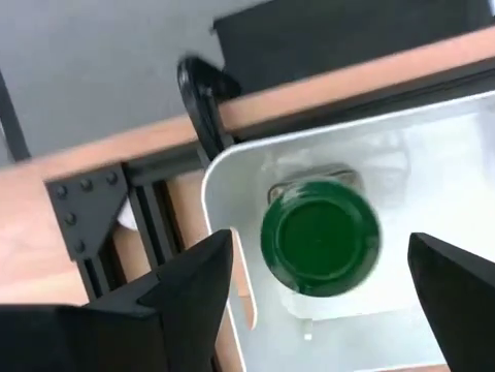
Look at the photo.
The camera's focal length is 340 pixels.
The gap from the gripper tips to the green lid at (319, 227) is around 0.014 metres.
